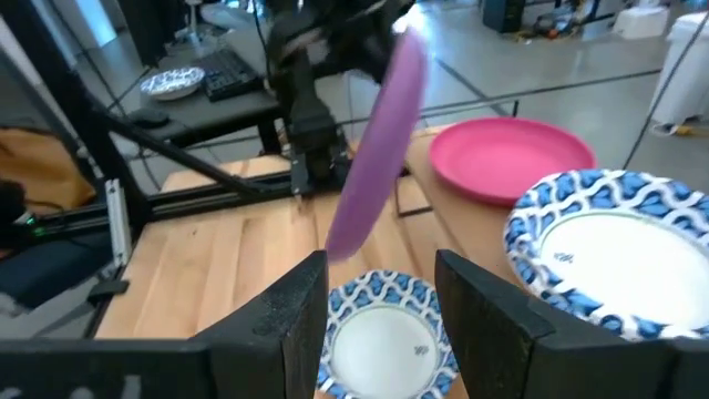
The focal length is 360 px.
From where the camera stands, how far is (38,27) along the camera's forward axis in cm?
48.6

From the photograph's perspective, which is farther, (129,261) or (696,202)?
(129,261)

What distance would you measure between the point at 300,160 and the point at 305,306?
729 mm

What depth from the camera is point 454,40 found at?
3949 millimetres

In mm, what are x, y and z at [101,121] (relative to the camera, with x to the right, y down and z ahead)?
(-406, -131, 575)

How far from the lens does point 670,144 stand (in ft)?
7.189

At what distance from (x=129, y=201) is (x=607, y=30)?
4.312 m

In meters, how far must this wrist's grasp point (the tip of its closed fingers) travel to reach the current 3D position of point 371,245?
0.489

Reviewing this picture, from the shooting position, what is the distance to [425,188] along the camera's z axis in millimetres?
456

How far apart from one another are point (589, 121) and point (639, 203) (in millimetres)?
2478

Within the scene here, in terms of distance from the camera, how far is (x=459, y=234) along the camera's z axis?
1.269 ft

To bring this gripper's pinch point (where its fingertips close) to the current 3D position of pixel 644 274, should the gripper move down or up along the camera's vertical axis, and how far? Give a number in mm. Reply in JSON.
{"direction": "down", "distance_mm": 41}

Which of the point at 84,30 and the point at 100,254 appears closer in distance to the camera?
the point at 100,254

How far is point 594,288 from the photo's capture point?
0.294 metres

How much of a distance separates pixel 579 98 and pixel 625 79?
52.8 cm

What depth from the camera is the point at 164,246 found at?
64.8cm

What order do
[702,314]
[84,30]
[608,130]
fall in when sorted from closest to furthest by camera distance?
[702,314]
[608,130]
[84,30]

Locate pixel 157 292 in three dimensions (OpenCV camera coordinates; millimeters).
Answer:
(-307, 141, 563)

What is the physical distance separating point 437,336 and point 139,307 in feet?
1.446

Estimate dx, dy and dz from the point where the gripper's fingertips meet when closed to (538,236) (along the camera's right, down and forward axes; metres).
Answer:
(0.162, 0.013, 0.222)

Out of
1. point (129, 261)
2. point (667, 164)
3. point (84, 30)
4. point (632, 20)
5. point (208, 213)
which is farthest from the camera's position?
point (84, 30)

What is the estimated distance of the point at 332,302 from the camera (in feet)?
1.536

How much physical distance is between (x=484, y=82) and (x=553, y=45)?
1.148m

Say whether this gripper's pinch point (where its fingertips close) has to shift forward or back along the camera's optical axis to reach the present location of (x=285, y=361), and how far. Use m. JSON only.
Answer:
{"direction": "back", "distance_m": 0.049}

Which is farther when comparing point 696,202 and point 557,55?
point 557,55

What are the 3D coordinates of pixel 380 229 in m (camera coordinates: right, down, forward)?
(0.048, 0.047, 0.622)

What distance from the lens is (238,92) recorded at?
1034mm
